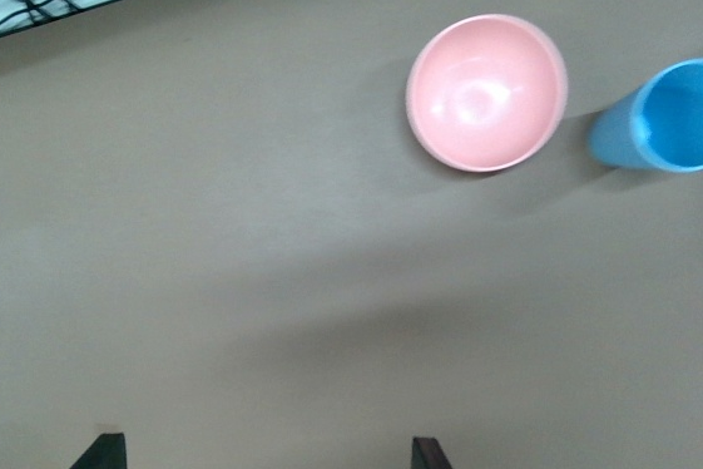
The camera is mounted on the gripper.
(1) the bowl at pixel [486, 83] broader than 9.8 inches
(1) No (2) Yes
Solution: (1) No
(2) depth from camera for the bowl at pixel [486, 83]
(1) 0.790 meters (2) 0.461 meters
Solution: (2) 0.461 meters
